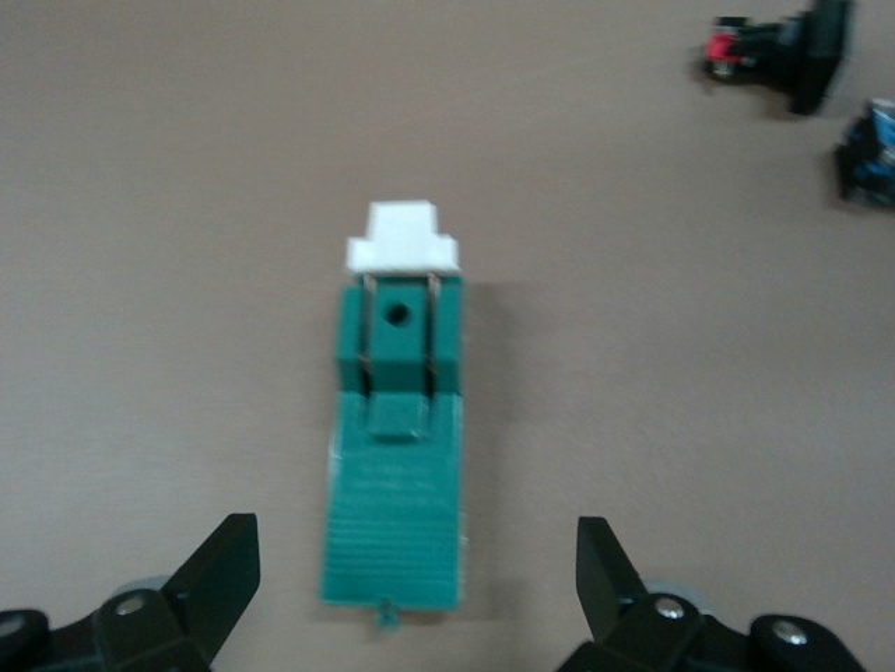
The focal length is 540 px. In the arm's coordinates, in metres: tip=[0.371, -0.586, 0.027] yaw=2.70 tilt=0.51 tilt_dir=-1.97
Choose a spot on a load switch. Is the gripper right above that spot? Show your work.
Load switch: pixel (399, 464)
Spot straight below the gripper: (419, 548)
Offset right in the picture: about -0.007 m
Offset up in the picture: about 0.027 m
Picture right, in the arm's axes = (cos(yaw), sin(yaw)) = (cos(2.70), sin(2.70)) = (-0.904, 0.427)
Picture up, in the arm's axes = (-sin(yaw), cos(yaw)) = (-0.427, -0.904)
Move = offset right * picture right + offset up * picture up = -0.007 * (-0.904, 0.427) + 0.027 * (-0.427, -0.904) = (-0.005, -0.027) m
Goal = tip + move = (0.371, -0.586) + (-0.005, -0.027) = (0.366, -0.613) m
Distance to move = sqrt((-0.005)^2 + (-0.027)^2) = 0.027 m
Lined up (within 0.02 m)? 0.027 >= 0.02, so no
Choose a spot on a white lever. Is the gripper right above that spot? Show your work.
White lever: pixel (402, 244)
Spot straight below the gripper: (419, 548)
Offset right in the picture: about -0.006 m
Offset up in the picture: about 0.100 m
Picture right, in the arm's axes = (cos(yaw), sin(yaw)) = (cos(2.70), sin(2.70)) = (-0.904, 0.427)
Picture up, in the arm's axes = (-sin(yaw), cos(yaw)) = (-0.427, -0.904)
Move = offset right * picture right + offset up * picture up = -0.006 * (-0.904, 0.427) + 0.100 * (-0.427, -0.904) = (-0.037, -0.093) m
Goal = tip + move = (0.371, -0.586) + (-0.037, -0.093) = (0.334, -0.679) m
Distance to move = sqrt((-0.037)^2 + (-0.093)^2) = 0.100 m
Lined up (within 0.02 m)? 0.100 >= 0.02, so no
